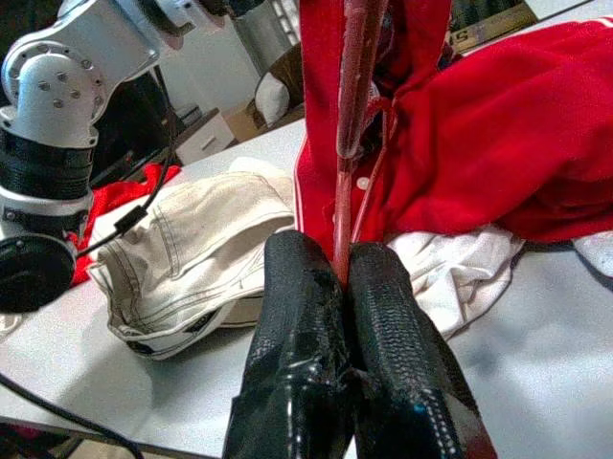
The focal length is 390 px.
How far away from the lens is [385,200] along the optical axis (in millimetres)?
293

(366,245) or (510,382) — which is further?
(510,382)

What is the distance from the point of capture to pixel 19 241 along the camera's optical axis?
0.273 meters

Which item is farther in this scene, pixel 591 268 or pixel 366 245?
pixel 591 268

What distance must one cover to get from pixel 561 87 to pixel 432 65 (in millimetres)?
84

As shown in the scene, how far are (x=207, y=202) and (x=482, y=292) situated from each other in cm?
28.2

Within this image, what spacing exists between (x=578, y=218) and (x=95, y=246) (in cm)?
39.2

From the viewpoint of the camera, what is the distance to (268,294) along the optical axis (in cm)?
7.3

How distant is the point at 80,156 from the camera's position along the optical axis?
0.930 feet

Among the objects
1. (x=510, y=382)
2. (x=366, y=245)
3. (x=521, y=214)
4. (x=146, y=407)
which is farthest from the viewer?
(x=146, y=407)

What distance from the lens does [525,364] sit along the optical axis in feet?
0.663

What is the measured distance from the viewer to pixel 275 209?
0.399 meters

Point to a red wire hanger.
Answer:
[356,91]

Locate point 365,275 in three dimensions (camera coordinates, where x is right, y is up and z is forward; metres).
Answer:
(0.012, -0.009, 0.076)

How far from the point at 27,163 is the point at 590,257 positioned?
35.7cm

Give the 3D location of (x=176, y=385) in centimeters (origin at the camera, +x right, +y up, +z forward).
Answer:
(-10.6, -13.1, 32.1)

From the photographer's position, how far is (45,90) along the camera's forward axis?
25.0 centimetres

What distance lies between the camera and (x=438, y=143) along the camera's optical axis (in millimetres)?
262
